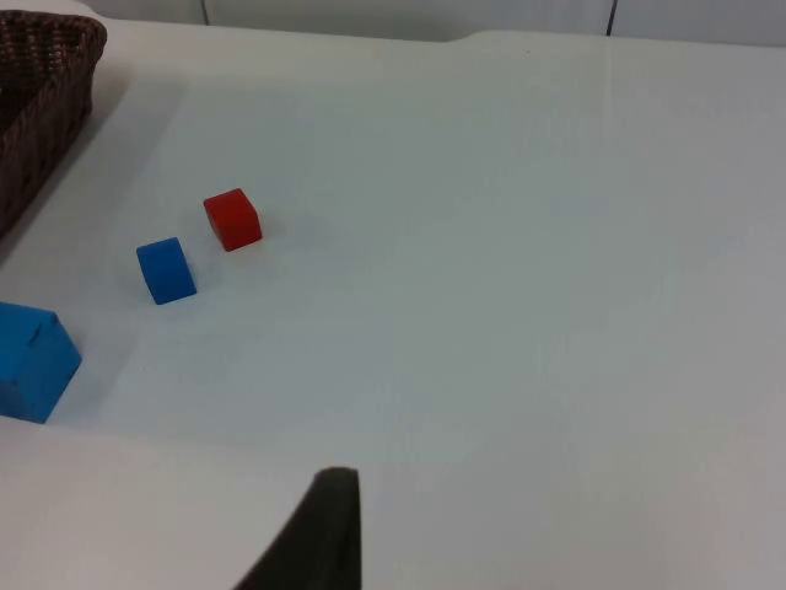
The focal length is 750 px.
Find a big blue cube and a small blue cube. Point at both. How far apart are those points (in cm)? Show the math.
Big blue cube: pixel (31, 359), depth ≈ 43.1 cm
Small blue cube: pixel (166, 269), depth ≈ 49.5 cm
Gap in the image plane ≈ 7.9 cm
Depth gap = 49.5 - 43.1 = 6.4 cm
Straight-line distance = √(gap in the image plane² + depth gap²) = √(7.9² + 6.4²) = 10.2 cm
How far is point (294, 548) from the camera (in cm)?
9.0
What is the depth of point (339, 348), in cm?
48.4
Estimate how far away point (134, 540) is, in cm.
40.4
